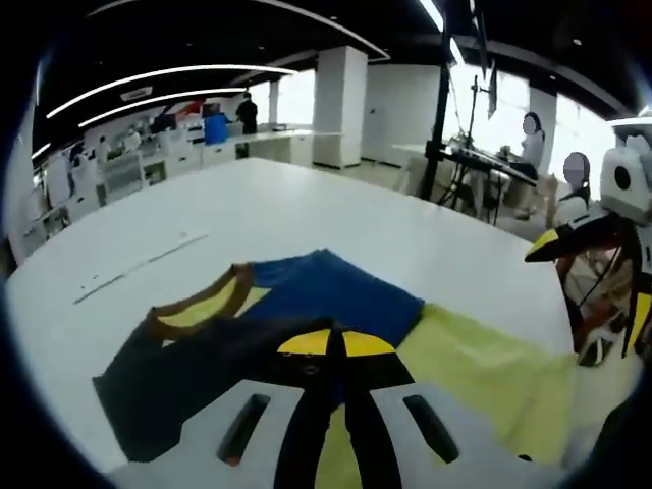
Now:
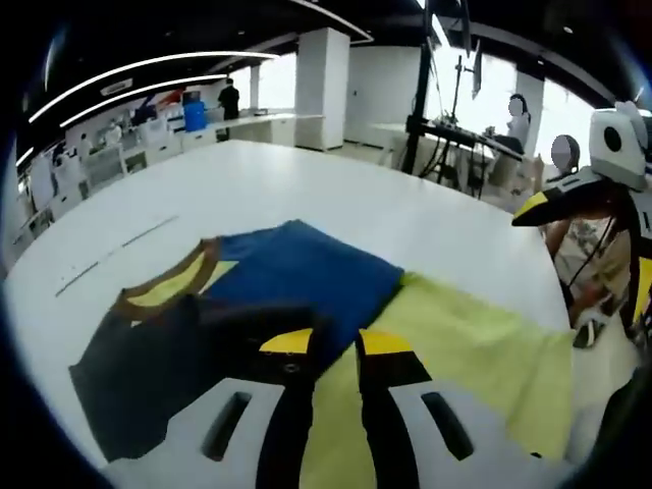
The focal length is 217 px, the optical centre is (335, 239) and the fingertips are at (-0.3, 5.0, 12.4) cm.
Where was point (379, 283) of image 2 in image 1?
[401, 313]
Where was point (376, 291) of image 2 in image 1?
[397, 320]
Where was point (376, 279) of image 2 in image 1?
[398, 309]
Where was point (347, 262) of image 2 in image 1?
[372, 292]
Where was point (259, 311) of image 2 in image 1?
[288, 329]
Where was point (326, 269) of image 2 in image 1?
[352, 297]
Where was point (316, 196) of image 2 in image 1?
[340, 223]
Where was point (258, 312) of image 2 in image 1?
[287, 330]
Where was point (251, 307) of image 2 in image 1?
[281, 327]
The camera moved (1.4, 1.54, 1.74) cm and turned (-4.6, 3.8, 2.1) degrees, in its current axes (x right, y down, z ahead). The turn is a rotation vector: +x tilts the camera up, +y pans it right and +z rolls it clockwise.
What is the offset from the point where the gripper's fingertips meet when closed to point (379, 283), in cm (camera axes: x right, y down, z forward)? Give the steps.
Match in image 1: (401, 313)
Lens distortion: small
With the camera's turn undone = (401, 313) rotated by (4.6, -3.8, -2.1) degrees = (386, 291)
Shift in y = 291 − 283 = 8 px, too small to triangulate
Estimated depth ≈ 18.0 cm
Right of the camera ≈ 3.8 cm
Down from the camera ≈ 3.8 cm
From the fingertips = (right, down, depth) − fingertips = (3.8, 3.8, 18.0) − (-0.3, 5.0, 12.4) = (4.1, -1.2, 5.6) cm
Between the fingers? no
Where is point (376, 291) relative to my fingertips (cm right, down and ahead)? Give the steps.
Match in image 1: (397, 320)
Lens distortion: small
With the camera's turn undone = (397, 320) rotated by (4.6, -3.8, -2.1) degrees = (383, 298)
Shift in x = 383 − 376 = 7 px, too small to triangulate
Estimated depth ≈ 17.4 cm
Right of the camera ≈ 3.4 cm
Down from the camera ≈ 4.3 cm
From the fingertips = (right, down, depth) − fingertips = (3.4, 4.3, 17.4) − (-0.3, 5.0, 12.4) = (3.7, -0.7, 5.0) cm
Between the fingers? no
